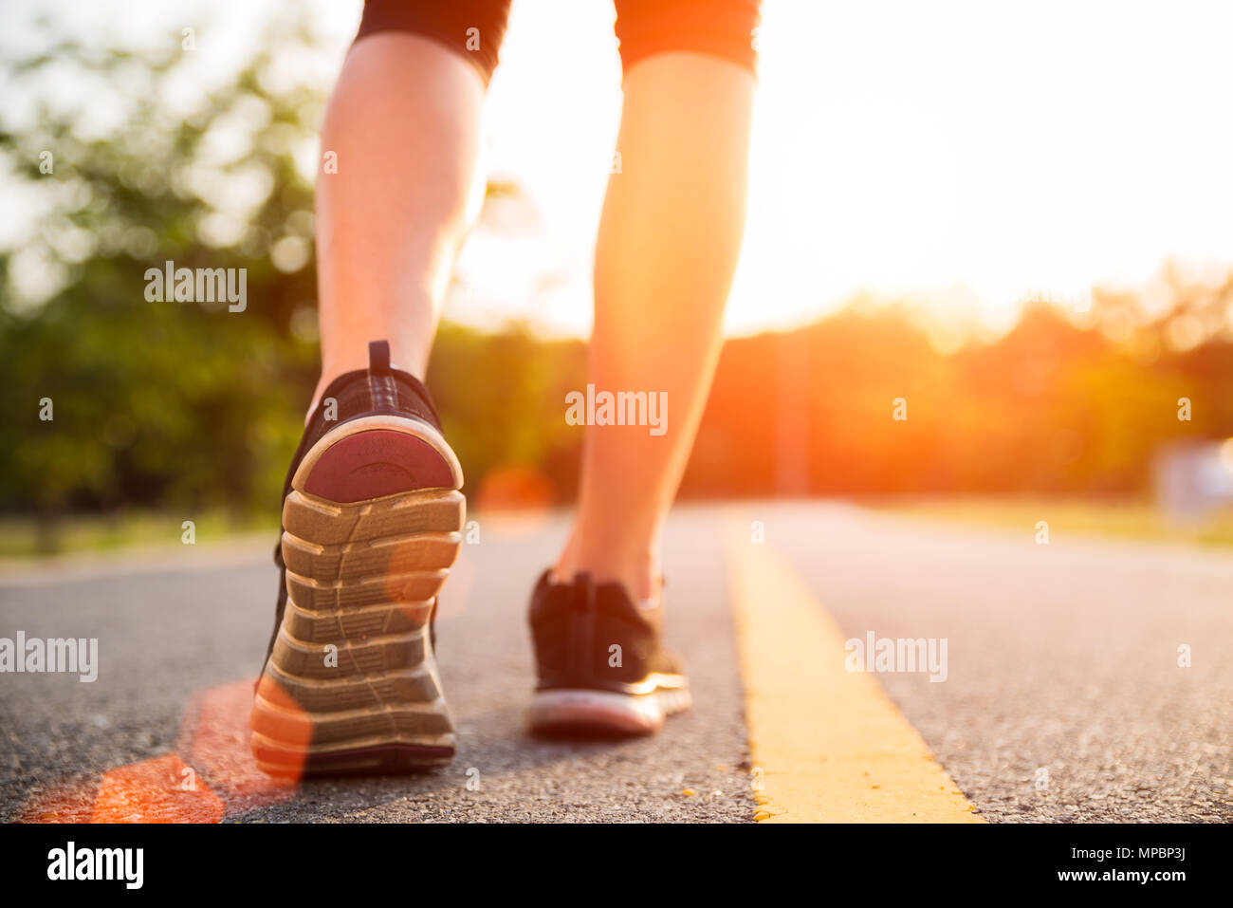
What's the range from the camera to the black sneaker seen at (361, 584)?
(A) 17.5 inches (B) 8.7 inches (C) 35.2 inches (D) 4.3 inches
C
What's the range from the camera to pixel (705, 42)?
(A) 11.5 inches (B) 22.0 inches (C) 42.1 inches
C
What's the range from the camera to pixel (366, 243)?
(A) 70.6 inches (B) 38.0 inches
B
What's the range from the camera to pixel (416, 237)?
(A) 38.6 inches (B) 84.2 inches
A
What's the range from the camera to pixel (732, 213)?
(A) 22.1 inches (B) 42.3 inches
B
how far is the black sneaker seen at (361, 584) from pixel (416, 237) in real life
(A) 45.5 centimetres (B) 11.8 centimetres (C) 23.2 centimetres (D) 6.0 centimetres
C
